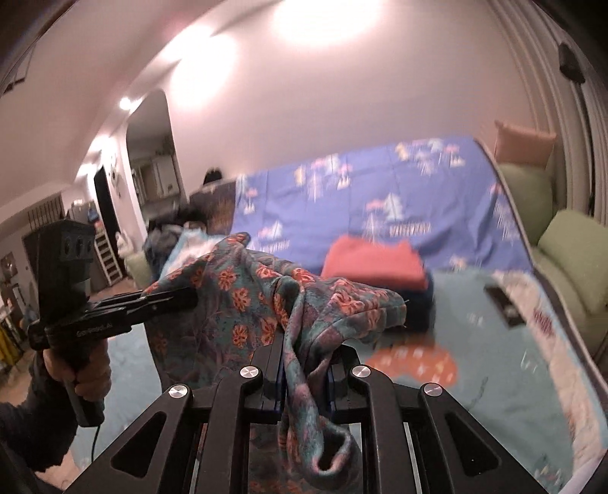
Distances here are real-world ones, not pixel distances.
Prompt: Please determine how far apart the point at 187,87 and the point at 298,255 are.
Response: About 186.8 centimeters, straight-line.

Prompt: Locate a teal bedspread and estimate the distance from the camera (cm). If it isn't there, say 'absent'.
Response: 494,361, 28.2 centimeters

